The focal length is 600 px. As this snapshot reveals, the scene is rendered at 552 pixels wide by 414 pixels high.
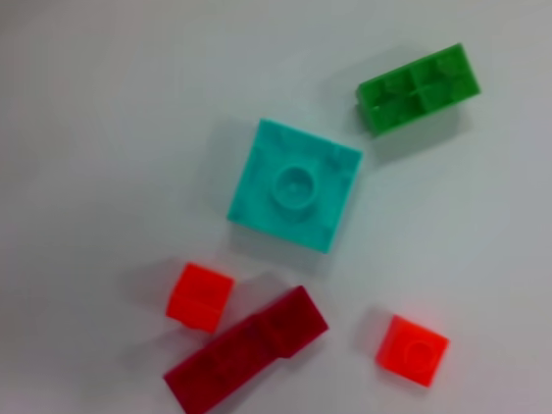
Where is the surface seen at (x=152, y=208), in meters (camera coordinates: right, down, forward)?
(-0.038, 0.000, 0.184)

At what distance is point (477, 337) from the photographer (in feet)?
0.609

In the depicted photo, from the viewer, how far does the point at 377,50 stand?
18.6 cm

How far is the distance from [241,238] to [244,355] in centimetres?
3.5

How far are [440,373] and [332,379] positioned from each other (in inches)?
1.30

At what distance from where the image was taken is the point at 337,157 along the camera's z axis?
17.7cm

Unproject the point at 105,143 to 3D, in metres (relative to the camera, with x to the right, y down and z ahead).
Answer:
(-0.053, -0.020, 0.184)

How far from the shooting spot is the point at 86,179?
18.3 centimetres

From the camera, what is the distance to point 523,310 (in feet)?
0.610

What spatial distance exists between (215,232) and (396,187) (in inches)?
2.27

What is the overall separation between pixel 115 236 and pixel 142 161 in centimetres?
2.5

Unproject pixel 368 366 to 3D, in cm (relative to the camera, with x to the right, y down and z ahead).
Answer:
(2.8, 4.9, 18.5)

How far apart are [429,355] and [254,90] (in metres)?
0.095

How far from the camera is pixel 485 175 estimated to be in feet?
0.611

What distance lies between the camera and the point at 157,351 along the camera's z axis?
18.3cm

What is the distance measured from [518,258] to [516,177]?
0.082 feet

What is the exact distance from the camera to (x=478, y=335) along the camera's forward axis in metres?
0.185

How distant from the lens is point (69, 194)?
183 millimetres
